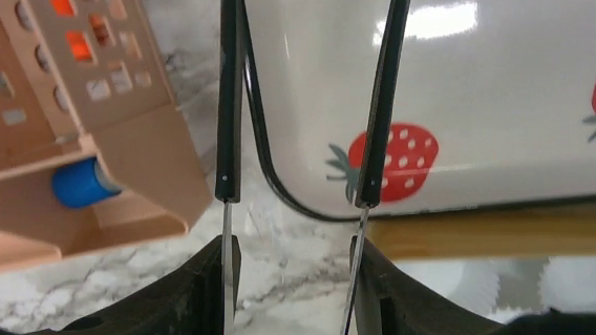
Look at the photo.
Query: Starting from the middle of the photo, should the arm slide right or left to avoid the strawberry tray at pixel (519, 99)?
Options: right | left
Result: left
Query: Which side should I shove the strawberry tray at pixel (519, 99) from, right or left, so it slides out of the frame across the closer side edge?
Options: left | right
Result: left
